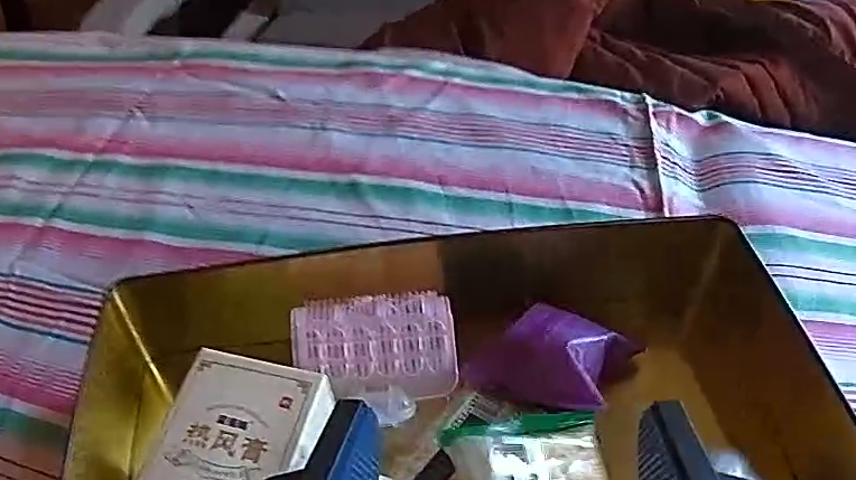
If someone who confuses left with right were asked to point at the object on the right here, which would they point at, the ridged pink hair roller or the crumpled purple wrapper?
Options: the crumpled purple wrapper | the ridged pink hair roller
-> the ridged pink hair roller
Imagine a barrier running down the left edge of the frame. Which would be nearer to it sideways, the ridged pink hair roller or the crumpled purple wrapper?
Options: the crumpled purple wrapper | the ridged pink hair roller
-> the ridged pink hair roller
